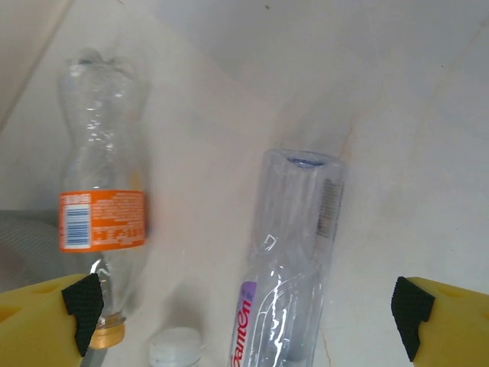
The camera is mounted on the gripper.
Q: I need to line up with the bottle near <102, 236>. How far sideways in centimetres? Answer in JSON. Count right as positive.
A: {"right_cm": -11.4}
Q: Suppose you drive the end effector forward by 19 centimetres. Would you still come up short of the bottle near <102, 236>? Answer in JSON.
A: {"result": false}
